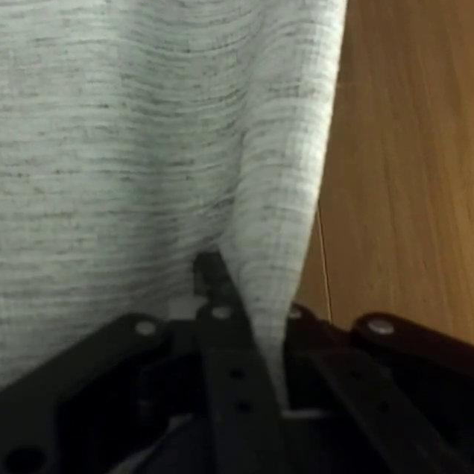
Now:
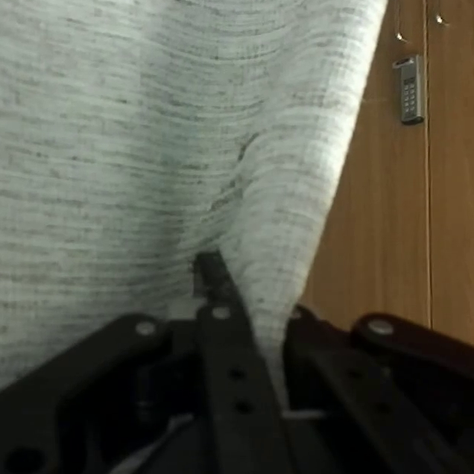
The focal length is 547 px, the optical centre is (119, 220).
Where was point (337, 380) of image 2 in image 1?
on the gripper
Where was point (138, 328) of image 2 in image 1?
on the gripper
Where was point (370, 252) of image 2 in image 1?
hidden
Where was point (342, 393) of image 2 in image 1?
on the gripper
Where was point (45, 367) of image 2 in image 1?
on the gripper
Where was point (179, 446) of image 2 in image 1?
on the gripper
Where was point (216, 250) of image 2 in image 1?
moved
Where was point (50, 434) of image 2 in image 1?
on the gripper
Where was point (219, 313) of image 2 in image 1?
on the gripper
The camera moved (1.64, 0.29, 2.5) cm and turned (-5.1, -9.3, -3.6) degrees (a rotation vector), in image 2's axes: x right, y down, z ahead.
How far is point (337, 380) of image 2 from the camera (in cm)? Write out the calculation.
Match in image 1: it moves with the camera, so can't triangulate
Depth by eye: about 9.5 cm
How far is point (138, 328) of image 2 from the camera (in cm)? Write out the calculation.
Match in image 1: it moves with the camera, so can't triangulate
Depth by eye: about 11.9 cm
